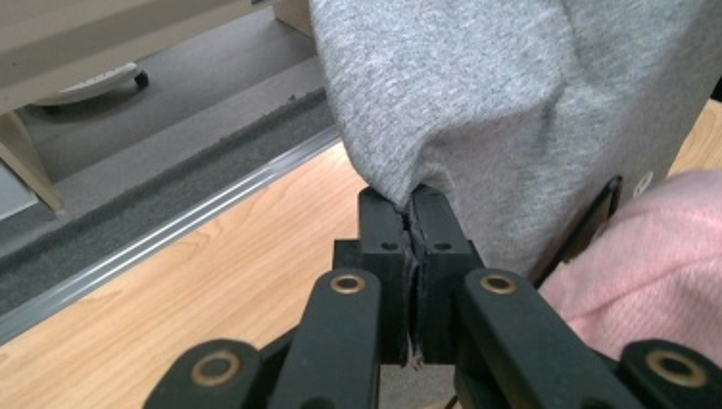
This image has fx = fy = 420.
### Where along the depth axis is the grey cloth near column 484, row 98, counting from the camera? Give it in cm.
10.7 cm

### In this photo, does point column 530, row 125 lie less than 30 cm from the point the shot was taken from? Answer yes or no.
yes

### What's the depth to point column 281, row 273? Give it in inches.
13.5 in

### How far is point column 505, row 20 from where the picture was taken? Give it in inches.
5.1 in

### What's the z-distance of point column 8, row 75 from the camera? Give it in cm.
96.4 cm

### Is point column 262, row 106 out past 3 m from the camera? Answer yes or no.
no

